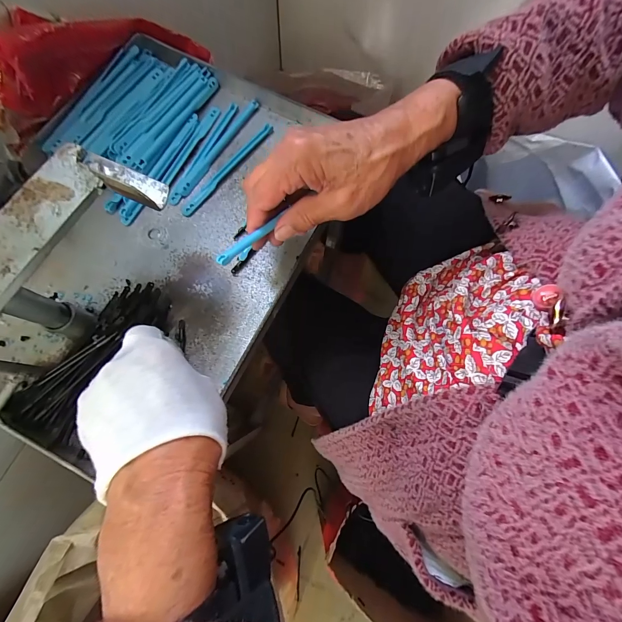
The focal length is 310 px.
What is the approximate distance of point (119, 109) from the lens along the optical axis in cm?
33.9

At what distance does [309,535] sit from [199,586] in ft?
2.782

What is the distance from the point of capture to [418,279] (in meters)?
0.344

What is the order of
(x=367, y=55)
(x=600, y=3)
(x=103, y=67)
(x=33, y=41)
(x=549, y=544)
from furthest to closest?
(x=367, y=55), (x=103, y=67), (x=33, y=41), (x=600, y=3), (x=549, y=544)

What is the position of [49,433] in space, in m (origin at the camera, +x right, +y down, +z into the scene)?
(-0.217, 0.102, 0.261)

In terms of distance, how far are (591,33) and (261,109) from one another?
299 mm

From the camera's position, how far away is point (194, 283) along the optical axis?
12.27 inches

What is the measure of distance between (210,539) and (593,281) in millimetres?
251

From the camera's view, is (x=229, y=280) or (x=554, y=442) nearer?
(x=554, y=442)

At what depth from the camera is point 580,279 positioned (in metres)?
0.188

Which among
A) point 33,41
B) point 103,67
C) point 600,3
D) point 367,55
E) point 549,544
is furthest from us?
point 367,55

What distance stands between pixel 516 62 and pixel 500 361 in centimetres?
21.3

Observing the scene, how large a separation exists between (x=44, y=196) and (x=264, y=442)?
82.3 centimetres

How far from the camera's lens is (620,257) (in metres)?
0.170

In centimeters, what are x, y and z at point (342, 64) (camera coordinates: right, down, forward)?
(6.9, -54.2, 69.3)

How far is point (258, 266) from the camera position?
31.8 cm

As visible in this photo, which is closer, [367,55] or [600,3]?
[600,3]

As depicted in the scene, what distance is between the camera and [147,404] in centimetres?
18.4

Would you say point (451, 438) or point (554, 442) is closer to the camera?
point (554, 442)

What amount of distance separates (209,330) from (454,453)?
23.4 centimetres

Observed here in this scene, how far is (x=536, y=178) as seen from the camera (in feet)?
2.245

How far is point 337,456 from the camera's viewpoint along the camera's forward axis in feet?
1.323

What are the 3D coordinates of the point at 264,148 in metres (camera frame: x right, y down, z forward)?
(-0.053, -0.186, 0.360)
